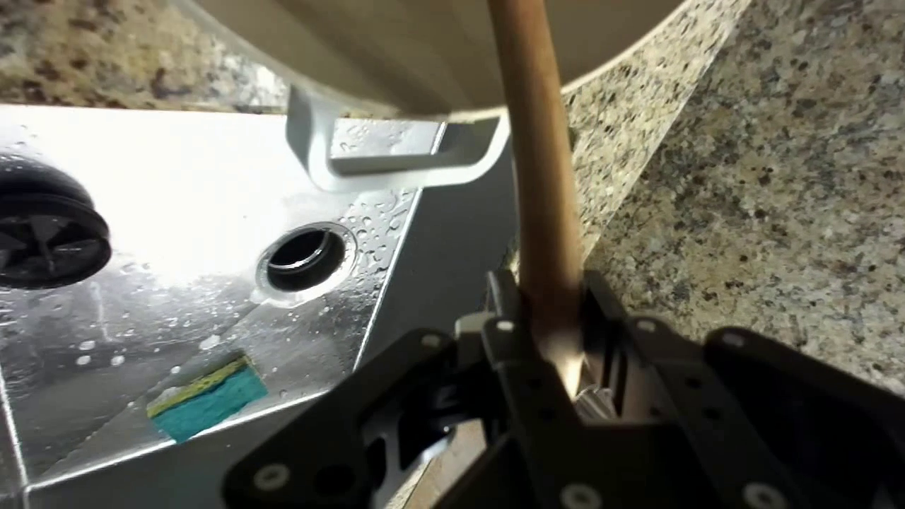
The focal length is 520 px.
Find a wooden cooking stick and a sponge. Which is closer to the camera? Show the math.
Wooden cooking stick: pixel (545, 177), depth ≈ 14.8 cm
Sponge: pixel (193, 407), depth ≈ 58.7 cm
Depths: 14.8 < 58.7
Answer: wooden cooking stick
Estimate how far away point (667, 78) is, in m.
0.43
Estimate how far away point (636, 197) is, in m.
0.52
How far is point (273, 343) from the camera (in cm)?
62.7
